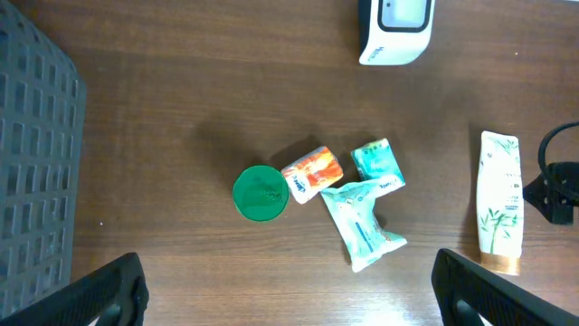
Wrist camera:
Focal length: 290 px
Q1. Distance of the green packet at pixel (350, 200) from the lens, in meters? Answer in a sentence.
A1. Along the camera's viewing axis, the green packet at pixel (350, 200) is 0.400 metres out.

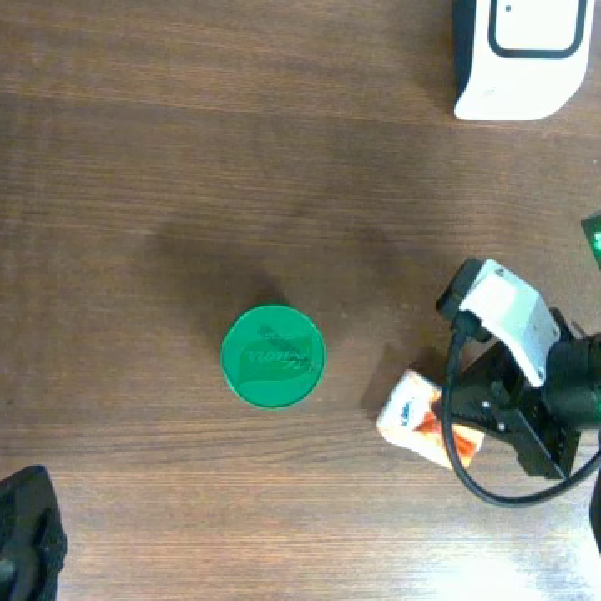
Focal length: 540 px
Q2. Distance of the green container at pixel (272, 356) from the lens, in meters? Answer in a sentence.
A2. Along the camera's viewing axis, the green container is 0.340 metres out.

